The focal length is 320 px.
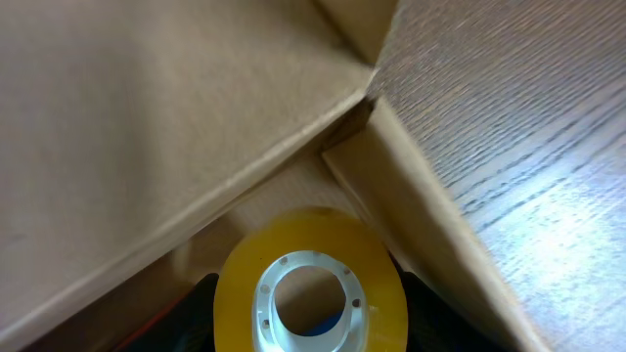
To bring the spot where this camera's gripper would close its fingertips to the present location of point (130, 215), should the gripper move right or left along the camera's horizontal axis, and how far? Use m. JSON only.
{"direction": "left", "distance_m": 0.029}

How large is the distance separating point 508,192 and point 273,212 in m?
0.117

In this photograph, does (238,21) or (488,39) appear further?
(488,39)

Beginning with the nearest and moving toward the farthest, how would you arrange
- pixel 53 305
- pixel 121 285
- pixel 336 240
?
pixel 53 305, pixel 336 240, pixel 121 285

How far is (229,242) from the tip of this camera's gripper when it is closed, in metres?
0.067

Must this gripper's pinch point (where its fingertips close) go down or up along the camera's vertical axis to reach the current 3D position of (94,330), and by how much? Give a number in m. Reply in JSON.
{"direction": "down", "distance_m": 0.039}

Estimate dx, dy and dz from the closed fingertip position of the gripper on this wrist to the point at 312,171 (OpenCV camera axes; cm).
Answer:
(0.1, -3.6, 5.6)

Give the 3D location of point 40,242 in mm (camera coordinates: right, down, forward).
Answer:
(-46, 11, 53)

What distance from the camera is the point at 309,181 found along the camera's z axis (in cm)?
15.1

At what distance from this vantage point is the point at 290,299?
0.152m

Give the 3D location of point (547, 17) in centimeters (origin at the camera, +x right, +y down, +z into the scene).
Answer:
(11.6, -7.9, 15.6)

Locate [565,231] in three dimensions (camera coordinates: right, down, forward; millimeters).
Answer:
(129, 28, 161)

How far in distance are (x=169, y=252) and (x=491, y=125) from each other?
0.552 ft

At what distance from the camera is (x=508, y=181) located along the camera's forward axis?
158 mm

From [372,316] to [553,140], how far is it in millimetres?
144

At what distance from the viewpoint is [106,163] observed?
0.053m

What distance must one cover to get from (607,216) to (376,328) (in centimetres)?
16.1

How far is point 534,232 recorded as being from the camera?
160mm

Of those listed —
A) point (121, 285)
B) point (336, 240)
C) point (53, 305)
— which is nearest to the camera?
point (53, 305)

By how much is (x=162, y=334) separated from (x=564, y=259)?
18.8cm

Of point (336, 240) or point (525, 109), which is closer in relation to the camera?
point (336, 240)

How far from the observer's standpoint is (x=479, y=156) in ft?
0.514

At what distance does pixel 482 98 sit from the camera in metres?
0.156

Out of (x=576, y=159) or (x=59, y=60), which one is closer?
(x=59, y=60)

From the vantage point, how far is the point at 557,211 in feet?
0.525

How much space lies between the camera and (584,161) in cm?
16.0

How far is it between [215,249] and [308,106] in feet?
0.386
